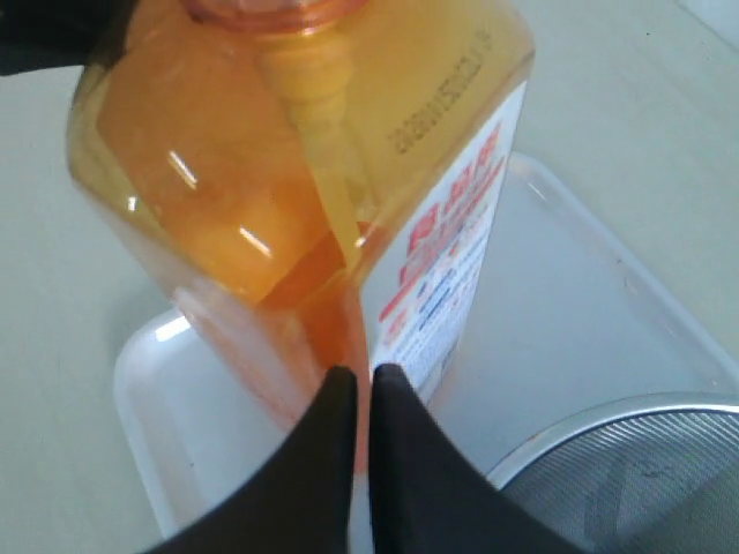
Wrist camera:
Of point [435, 444] and the tray at [576, 300], nearest the camera position is point [435, 444].
The camera sees point [679, 73] at a depth of 385 millimetres.
From the lens, point [595, 328] is about 290 millimetres away.
